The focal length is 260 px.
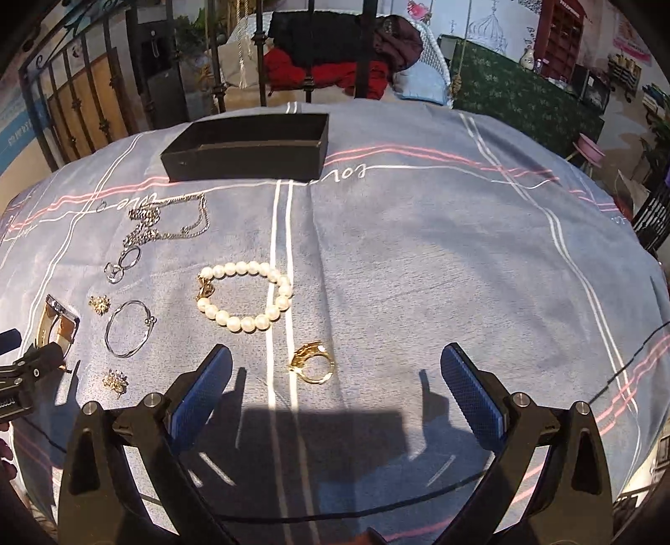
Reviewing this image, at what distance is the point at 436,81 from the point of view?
87.2cm

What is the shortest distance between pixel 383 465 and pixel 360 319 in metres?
0.090

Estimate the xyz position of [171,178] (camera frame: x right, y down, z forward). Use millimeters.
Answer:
(-202, -115, 259)

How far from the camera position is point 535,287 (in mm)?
172

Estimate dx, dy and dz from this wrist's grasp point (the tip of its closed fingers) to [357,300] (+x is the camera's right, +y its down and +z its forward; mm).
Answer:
(14, -17, 39)

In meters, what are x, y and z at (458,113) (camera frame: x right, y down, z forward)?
(0.223, -0.283, 0.359)

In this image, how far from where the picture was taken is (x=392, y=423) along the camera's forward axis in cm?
12.0

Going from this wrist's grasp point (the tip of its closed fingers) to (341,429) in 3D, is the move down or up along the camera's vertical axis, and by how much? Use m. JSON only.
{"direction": "down", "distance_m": 0.047}

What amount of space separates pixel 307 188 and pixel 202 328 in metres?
0.167

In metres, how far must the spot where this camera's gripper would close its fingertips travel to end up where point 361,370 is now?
0.027

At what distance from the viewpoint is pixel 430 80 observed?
0.871m

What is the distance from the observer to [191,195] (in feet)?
0.811

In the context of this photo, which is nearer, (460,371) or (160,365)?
(460,371)

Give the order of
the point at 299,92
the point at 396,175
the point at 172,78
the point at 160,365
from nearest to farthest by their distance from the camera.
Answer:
1. the point at 160,365
2. the point at 396,175
3. the point at 172,78
4. the point at 299,92

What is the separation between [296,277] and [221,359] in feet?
0.307

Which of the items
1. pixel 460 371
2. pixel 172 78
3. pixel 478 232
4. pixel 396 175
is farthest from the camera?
pixel 172 78

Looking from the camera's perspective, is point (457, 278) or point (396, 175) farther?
point (396, 175)

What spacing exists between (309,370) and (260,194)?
0.181 metres

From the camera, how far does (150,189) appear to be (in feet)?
0.845

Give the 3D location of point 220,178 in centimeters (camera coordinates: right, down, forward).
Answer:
(-13.0, -10.6, 26.1)

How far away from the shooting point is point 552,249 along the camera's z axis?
205 mm

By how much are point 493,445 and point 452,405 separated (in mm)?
75

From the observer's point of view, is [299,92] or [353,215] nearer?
[353,215]

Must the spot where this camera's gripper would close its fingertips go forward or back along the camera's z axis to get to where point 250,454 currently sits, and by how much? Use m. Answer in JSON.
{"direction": "back", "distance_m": 0.024}

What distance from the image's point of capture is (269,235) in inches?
8.23

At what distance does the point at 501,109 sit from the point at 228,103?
1969 mm

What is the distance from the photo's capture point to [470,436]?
110 millimetres
